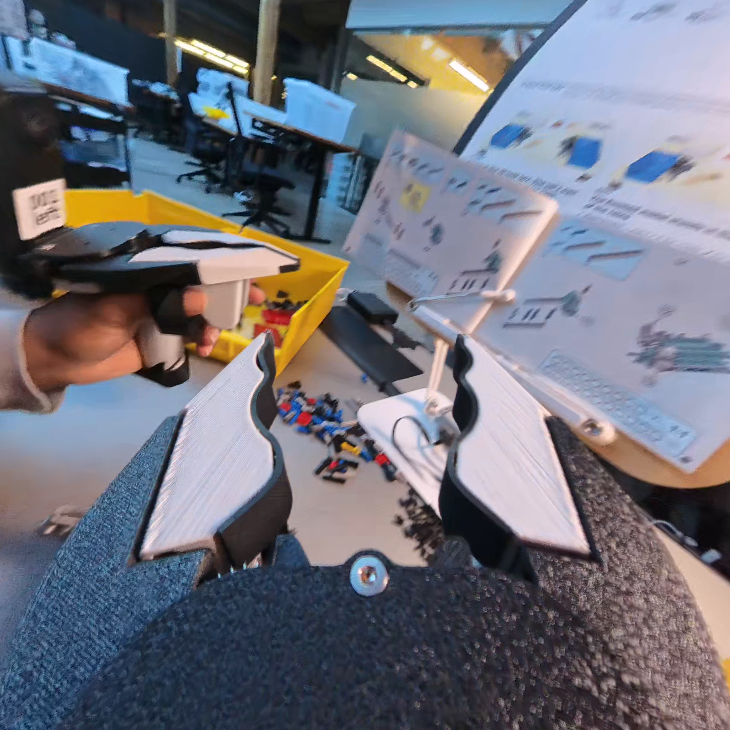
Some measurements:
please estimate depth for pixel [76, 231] 0.231 m.
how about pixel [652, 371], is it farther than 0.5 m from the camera No.
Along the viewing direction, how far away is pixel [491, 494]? 0.068 m.
